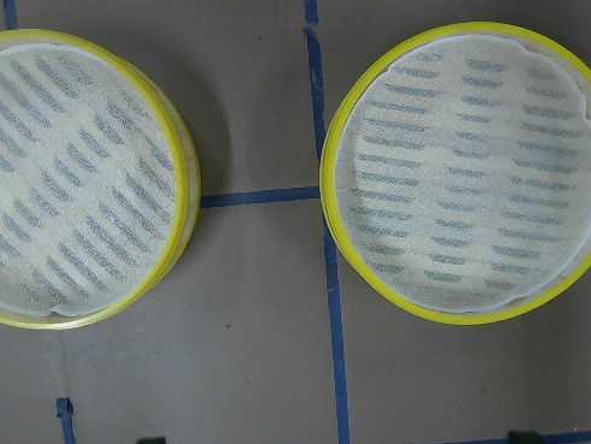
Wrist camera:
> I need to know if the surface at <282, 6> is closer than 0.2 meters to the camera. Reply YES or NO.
NO.
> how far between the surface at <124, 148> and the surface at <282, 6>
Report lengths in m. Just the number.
0.17
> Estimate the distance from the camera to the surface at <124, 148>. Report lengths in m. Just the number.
0.44
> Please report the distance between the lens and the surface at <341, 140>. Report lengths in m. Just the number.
0.43
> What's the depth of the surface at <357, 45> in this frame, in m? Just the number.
0.46
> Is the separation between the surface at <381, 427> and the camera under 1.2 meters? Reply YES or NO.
YES.
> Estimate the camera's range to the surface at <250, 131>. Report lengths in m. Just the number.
0.47
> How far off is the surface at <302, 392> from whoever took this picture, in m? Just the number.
0.49
